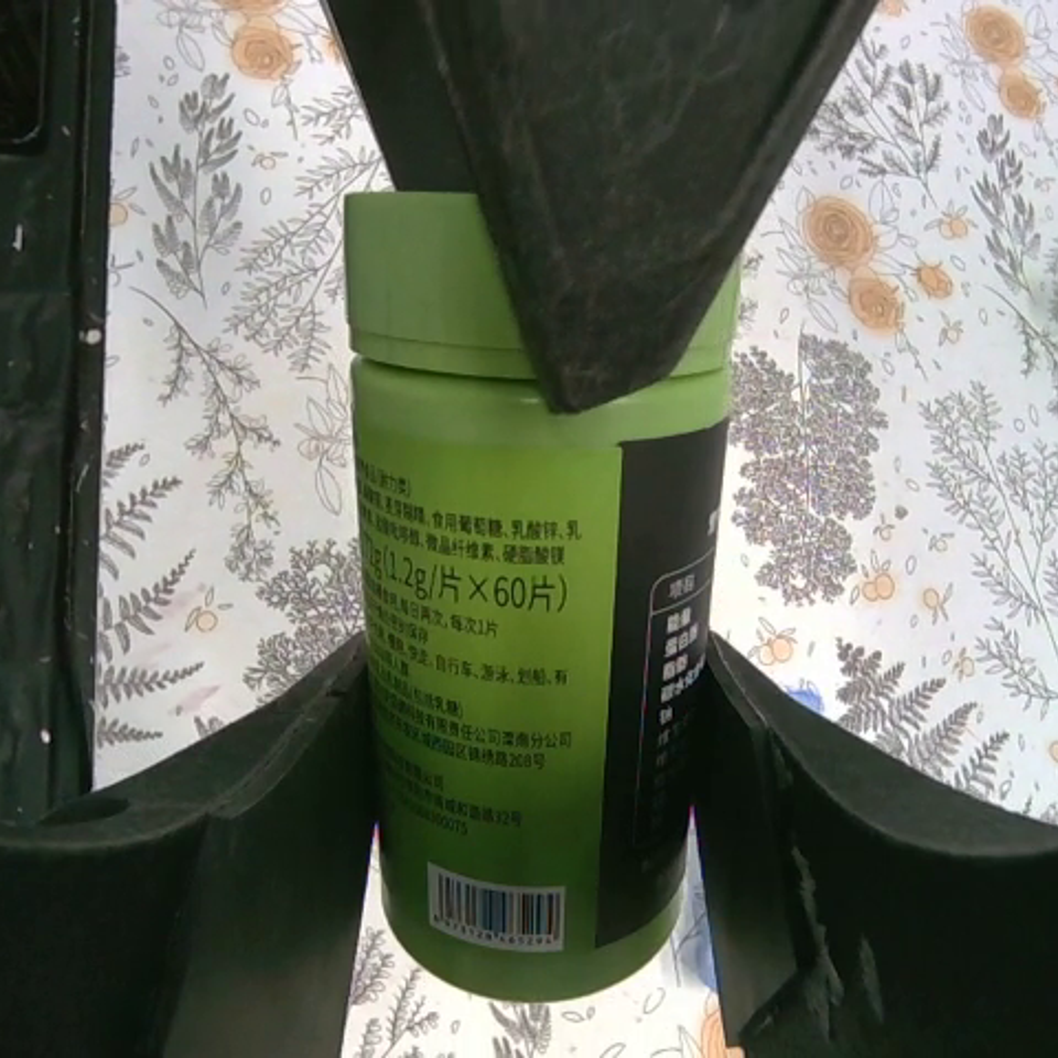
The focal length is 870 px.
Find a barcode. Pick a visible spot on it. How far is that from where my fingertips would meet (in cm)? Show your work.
Where the fingertips would meet: pixel (539, 650), depth ≈ 14.9 cm
Barcode: pixel (494, 915), depth ≈ 11.6 cm
Ahead = object depth - fingertip depth = 11.6 - 14.9 = -3.3 cm
Right of the fingertips ≈ -0.6 cm
Down from the fingertips ≈ 3.2 cm
Total distance = √(ahead² + right² + down²) = √((-3.3)² + (-0.6)² + 3.2²) = 4.6 cm
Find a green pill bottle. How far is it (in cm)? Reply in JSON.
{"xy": [538, 545], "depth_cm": 9.7}
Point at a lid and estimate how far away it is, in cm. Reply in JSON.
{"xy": [426, 296], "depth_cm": 9.0}
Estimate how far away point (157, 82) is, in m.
0.370
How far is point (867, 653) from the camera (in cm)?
37.6
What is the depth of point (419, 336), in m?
0.092
